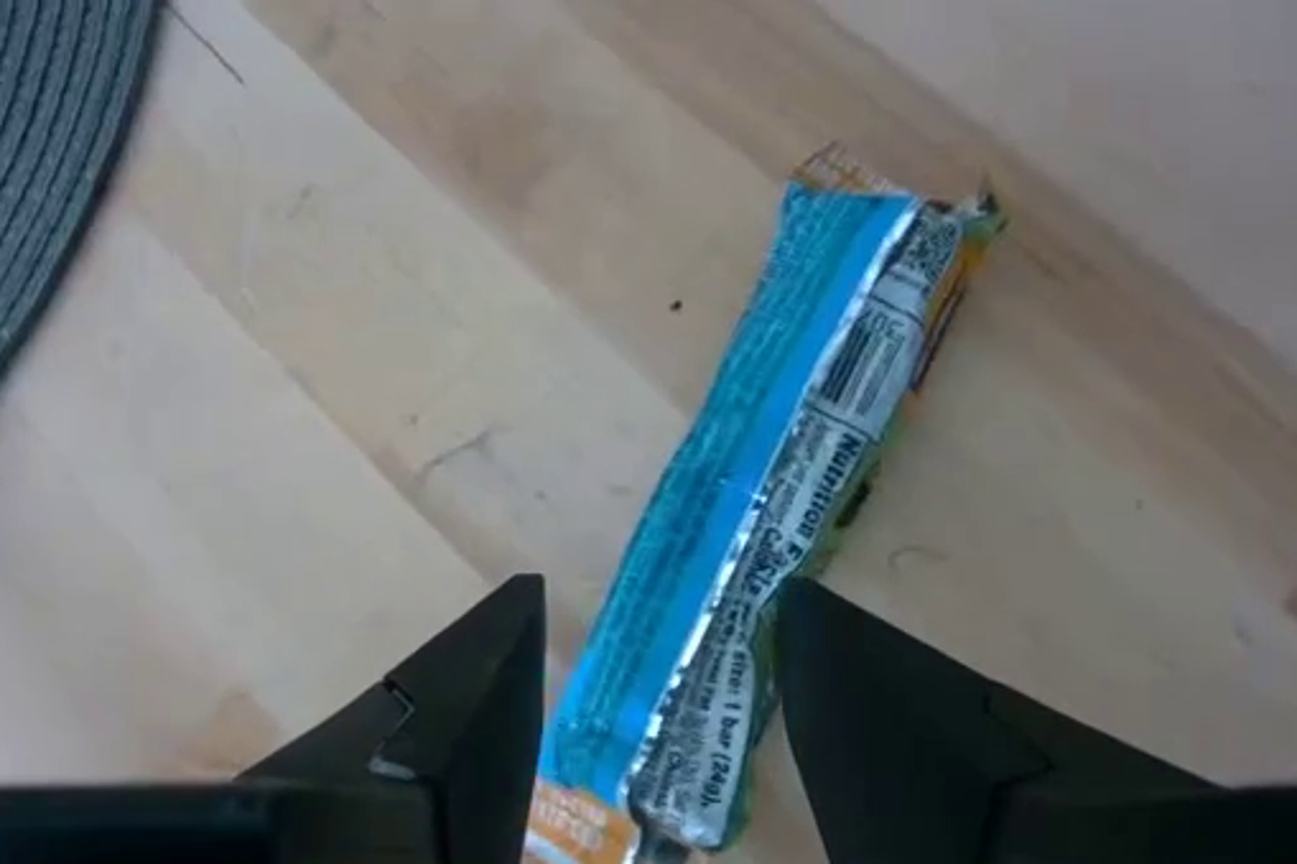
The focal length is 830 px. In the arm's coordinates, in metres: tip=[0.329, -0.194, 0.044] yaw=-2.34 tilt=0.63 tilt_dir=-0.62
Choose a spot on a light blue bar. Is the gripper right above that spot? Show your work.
Light blue bar: pixel (770, 521)
Going straight down, the gripper lands at: (664, 620)
Offset right in the picture ~ 0.017 m
Offset up in the picture ~ 0.015 m
Picture right, in the arm's axes = (cos(yaw), sin(yaw)) = (cos(-2.34), sin(-2.34)) = (-0.696, -0.718)
Picture up, in the arm's axes = (-sin(yaw), cos(yaw)) = (0.718, -0.696)
Move = offset right * picture right + offset up * picture up = 0.017 * (-0.696, -0.718) + 0.015 * (0.718, -0.696) = (-0.001, -0.023) m
Target = tip + move = (0.329, -0.194) + (-0.001, -0.023) = (0.328, -0.217) m
Distance to move = sqrt((-0.001)**2 + (-0.023)**2) = 0.023 m
Lined up (within 0.02 m)? 0.023 >= 0.02, so no
